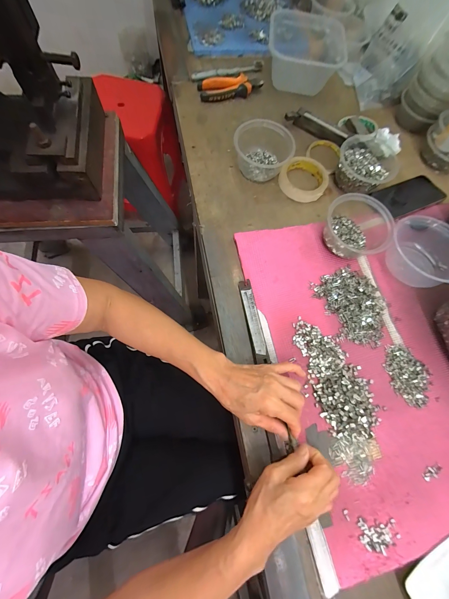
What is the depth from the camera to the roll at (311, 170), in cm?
51.0
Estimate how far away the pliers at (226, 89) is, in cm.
56.6
